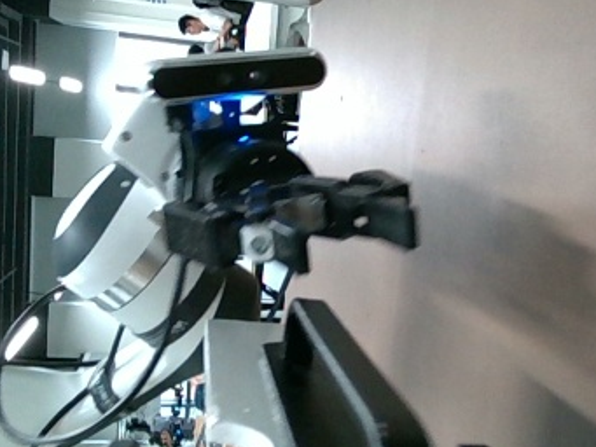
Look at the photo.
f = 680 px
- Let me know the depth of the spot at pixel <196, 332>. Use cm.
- I'd say 49.1 cm.
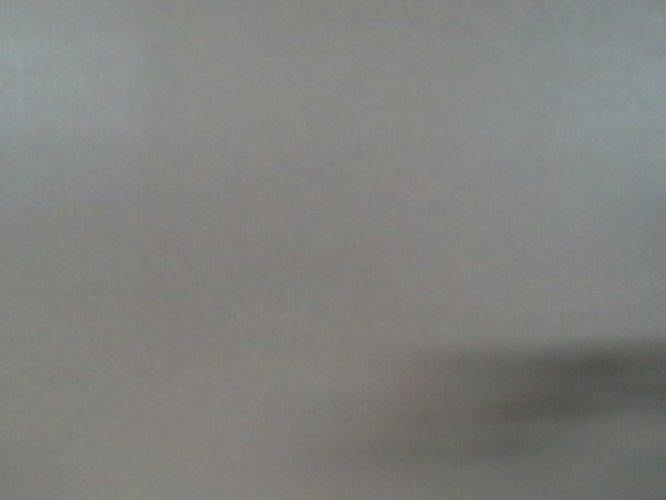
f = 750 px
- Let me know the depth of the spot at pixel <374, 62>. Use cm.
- I'd say 49.7 cm.
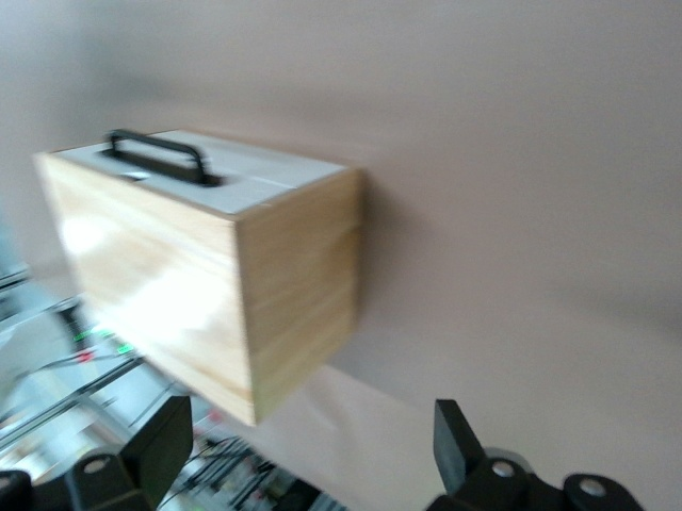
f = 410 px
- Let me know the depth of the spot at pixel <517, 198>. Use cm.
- I'd say 38.4 cm.
